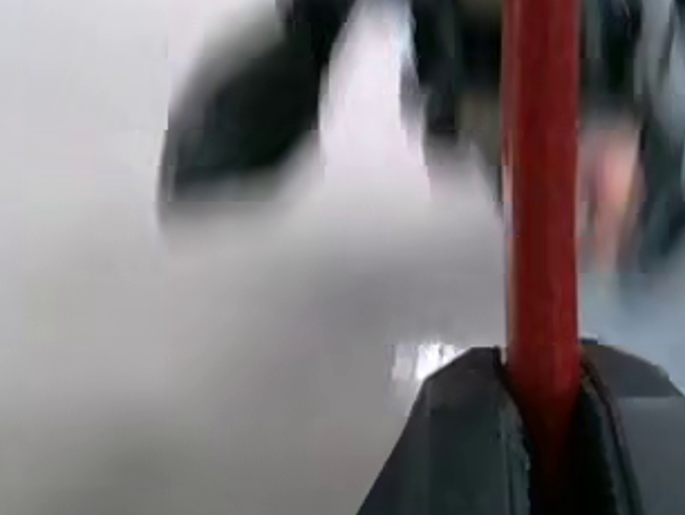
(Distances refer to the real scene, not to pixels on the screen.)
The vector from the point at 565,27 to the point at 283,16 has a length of 133 millimeters.
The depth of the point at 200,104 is 181 millimeters.
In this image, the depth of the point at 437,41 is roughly 209 millimeters.
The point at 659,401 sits 74 millimeters from the camera.
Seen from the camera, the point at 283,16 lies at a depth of 207 millimeters.
